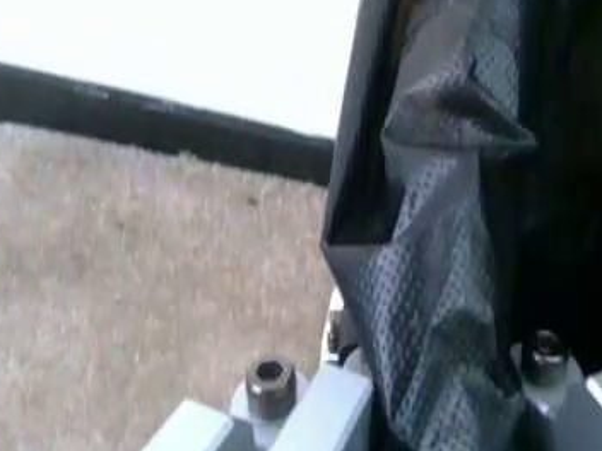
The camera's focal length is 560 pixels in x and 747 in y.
Estimate the camera's range to the point at (185, 45). (in centimeters) Reply in plain English.
About 51.8 centimetres.
From this vantage point, how far off is the point at (122, 67) in centimeters? Reply in plain English.
It's about 54.4 centimetres away.
Along the viewing direction, how far away is the point at (35, 219) in centimeters? Reply in plain English.
I'd say 54.0 centimetres.
